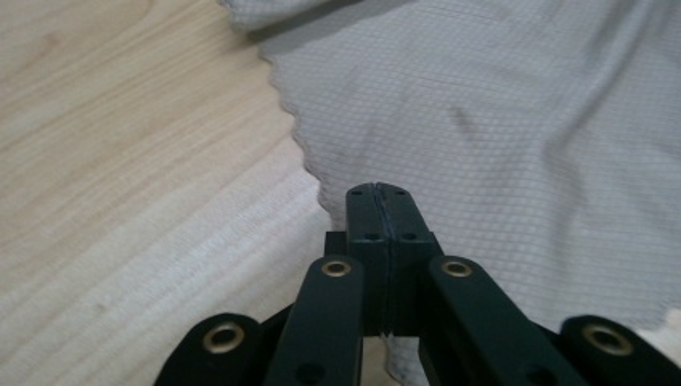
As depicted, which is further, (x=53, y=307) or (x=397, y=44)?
(x=397, y=44)

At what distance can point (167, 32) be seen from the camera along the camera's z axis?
0.146 metres

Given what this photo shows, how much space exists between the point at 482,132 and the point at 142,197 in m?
0.124

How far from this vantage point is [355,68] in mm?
142

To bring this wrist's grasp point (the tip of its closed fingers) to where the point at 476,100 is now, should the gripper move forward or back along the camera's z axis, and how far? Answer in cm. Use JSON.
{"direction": "forward", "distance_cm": 2.6}

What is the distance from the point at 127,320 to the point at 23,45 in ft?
0.410

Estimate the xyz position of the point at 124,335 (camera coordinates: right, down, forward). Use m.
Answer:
(-0.062, 0.041, 0.099)

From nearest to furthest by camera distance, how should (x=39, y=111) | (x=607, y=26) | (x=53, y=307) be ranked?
1. (x=53, y=307)
2. (x=39, y=111)
3. (x=607, y=26)

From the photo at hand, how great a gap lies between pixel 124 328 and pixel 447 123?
0.417 ft

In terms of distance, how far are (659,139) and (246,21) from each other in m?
0.165

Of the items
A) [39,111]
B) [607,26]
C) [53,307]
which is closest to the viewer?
[53,307]

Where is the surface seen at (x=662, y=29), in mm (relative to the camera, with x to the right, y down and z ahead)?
(142, -72, 152)

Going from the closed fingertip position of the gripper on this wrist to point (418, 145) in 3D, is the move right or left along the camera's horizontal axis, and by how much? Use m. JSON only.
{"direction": "right", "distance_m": 0.019}

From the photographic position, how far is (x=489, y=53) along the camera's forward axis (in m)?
0.148

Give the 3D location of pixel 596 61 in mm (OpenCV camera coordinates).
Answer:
(108, -55, 144)

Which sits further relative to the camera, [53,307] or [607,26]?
[607,26]

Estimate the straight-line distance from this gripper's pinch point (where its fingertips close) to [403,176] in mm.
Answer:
20

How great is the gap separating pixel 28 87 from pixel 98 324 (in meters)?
0.099

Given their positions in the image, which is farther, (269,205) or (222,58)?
(222,58)

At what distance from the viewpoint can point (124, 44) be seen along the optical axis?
143mm

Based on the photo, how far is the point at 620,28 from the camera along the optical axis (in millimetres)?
153

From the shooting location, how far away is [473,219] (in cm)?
11.7

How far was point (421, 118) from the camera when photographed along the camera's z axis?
0.133 meters

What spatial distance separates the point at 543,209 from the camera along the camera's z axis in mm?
119

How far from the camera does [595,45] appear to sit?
148 mm

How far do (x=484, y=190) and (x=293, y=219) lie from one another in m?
0.067

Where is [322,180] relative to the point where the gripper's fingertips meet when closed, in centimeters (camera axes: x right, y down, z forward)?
(-1.7, -1.1, 0.9)
